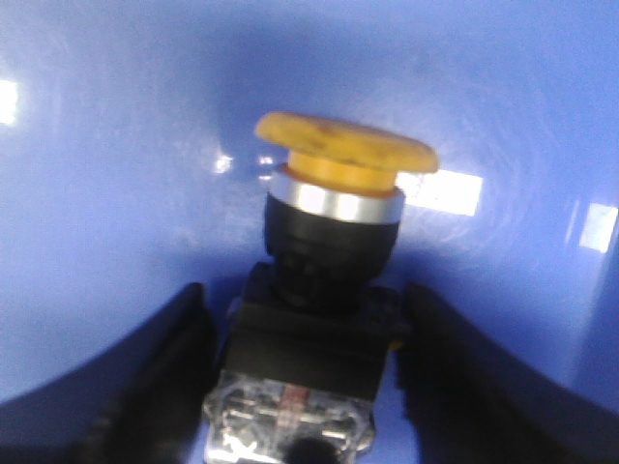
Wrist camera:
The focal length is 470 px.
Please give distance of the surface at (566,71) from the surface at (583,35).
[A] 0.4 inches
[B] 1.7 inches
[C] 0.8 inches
A
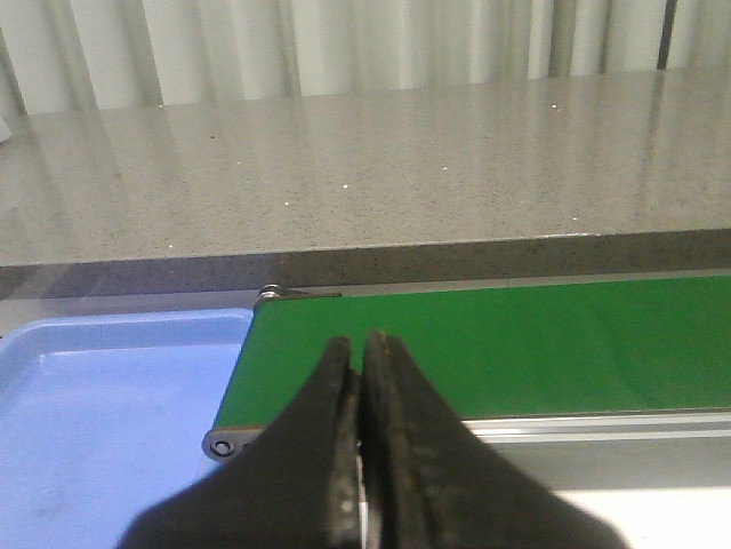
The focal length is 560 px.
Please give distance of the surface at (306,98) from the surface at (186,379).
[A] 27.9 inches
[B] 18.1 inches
A
